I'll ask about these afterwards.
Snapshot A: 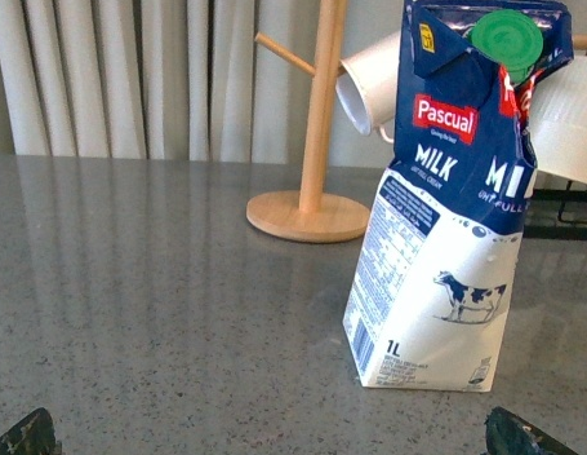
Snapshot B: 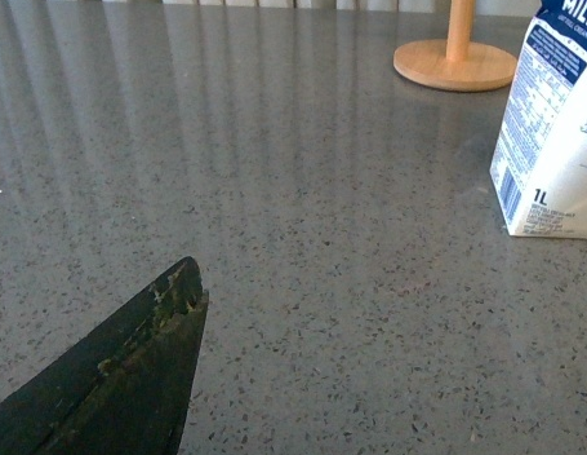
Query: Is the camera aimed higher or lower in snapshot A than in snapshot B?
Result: higher
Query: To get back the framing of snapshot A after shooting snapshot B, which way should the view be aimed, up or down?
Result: up
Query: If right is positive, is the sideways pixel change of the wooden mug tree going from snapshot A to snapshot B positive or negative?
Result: positive
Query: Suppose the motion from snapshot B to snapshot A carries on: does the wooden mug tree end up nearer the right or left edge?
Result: left
